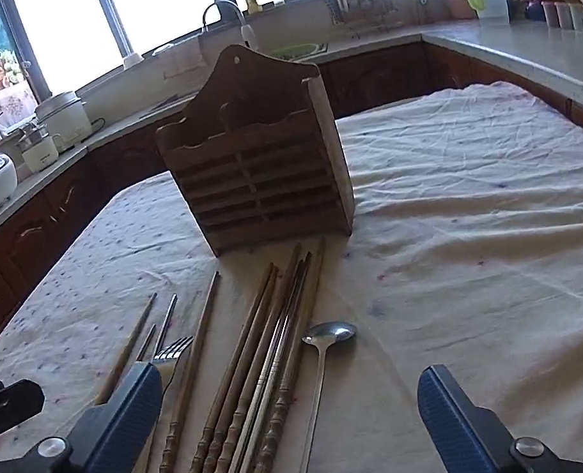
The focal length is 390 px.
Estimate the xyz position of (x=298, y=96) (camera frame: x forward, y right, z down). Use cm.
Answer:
(34.3, 0.6, -12.7)

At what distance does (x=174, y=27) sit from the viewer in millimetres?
1927

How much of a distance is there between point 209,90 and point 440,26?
127.6 centimetres

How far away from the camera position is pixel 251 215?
35.8cm

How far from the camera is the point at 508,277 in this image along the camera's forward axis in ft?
0.78

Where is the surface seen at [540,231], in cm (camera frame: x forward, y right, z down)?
(25.8, 19.0, -0.7)

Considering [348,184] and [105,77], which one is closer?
[348,184]

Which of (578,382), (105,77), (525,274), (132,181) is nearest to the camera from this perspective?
(578,382)

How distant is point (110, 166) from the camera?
157.6 centimetres

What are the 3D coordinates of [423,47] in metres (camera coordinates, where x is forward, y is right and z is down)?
(1.219, 0.461, -0.671)

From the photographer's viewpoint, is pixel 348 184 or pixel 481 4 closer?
pixel 348 184

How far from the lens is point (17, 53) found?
1.89m

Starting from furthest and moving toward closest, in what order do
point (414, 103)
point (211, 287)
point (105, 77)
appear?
point (105, 77), point (414, 103), point (211, 287)

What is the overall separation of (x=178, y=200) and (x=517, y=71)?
1.963 ft

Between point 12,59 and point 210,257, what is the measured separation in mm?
2506

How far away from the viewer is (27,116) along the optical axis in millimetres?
1961

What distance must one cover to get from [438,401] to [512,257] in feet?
0.66

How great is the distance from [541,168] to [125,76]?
83.54 inches

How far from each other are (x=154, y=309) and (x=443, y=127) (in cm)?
42.2

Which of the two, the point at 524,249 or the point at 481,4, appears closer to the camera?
the point at 524,249

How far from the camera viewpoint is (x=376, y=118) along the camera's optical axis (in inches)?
23.21

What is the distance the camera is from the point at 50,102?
1.69m

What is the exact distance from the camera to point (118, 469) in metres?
0.07
